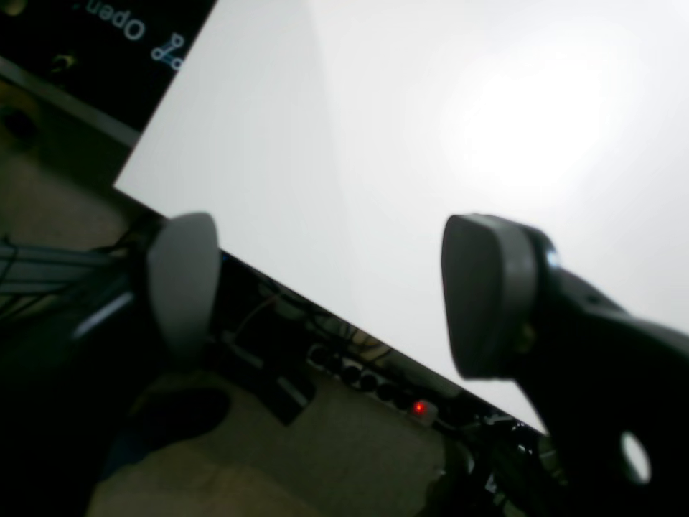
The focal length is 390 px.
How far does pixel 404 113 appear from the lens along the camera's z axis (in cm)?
22.7

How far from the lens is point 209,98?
9.36 inches

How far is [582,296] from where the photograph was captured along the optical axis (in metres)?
0.075

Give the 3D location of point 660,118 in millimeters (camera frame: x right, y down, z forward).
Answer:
(169, -75, 212)

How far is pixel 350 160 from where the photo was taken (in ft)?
0.744

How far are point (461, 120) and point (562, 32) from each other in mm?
76

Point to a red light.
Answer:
(419, 410)

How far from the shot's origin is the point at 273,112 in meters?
0.234

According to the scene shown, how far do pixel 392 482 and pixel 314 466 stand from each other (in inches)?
7.37

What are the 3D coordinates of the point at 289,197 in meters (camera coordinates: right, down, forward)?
(-0.032, -0.036, 0.227)

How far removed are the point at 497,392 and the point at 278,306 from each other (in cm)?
79.6

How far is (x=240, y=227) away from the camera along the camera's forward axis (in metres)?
0.228

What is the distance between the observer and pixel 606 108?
216 mm

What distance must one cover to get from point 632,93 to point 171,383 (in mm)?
1058

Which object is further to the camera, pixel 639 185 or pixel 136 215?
pixel 136 215

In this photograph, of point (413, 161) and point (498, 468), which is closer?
point (413, 161)

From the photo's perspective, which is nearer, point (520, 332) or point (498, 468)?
point (520, 332)

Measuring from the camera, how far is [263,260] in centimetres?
22.4
